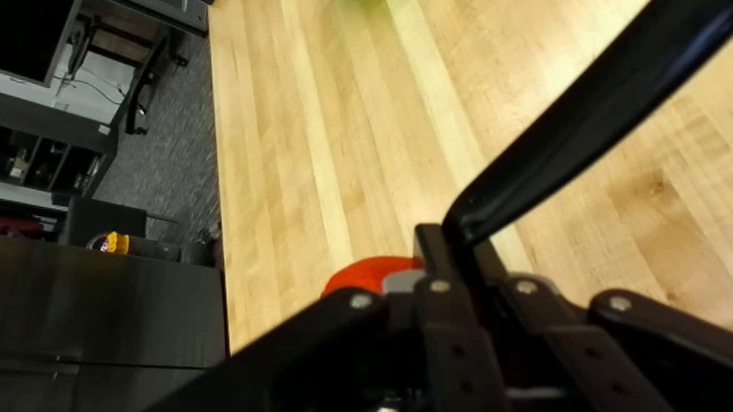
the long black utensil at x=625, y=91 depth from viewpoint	10 cm.
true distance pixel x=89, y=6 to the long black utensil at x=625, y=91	482 cm.
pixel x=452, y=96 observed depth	37 cm.
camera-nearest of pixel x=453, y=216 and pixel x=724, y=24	Pixel x=724, y=24.
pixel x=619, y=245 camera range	26 cm.
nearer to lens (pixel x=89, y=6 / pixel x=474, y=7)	Pixel x=474, y=7.
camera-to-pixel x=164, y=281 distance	266 cm.
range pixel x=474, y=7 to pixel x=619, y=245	20 cm.
